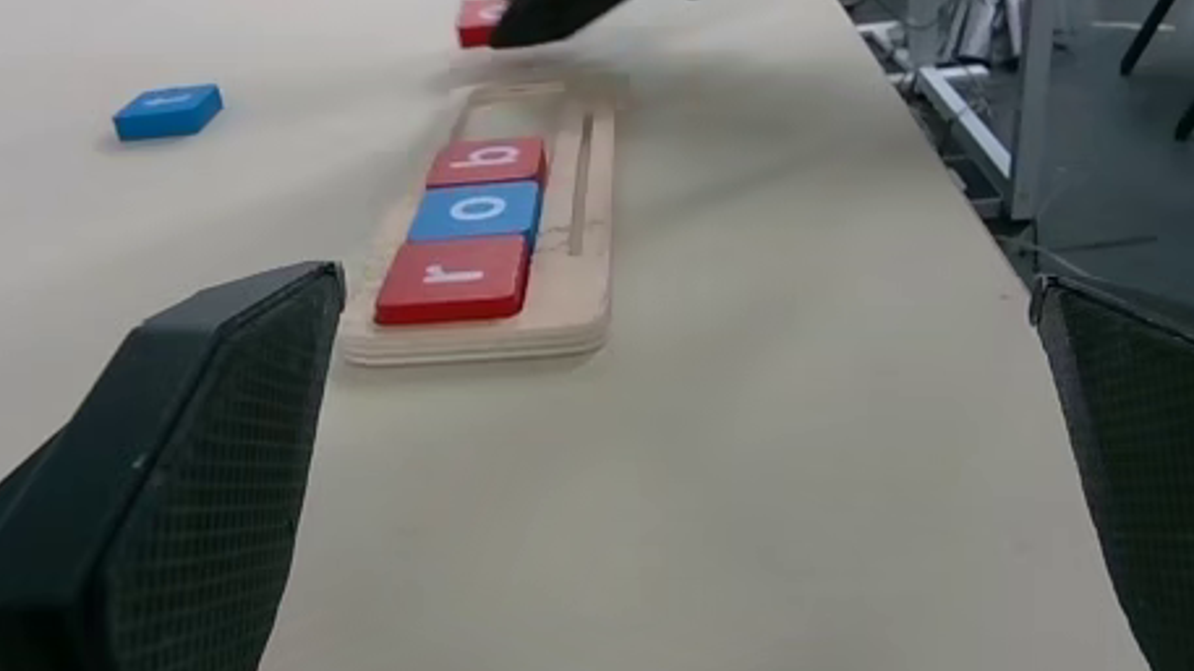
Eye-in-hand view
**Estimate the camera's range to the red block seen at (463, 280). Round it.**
24 cm

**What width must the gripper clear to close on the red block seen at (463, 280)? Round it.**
3 cm

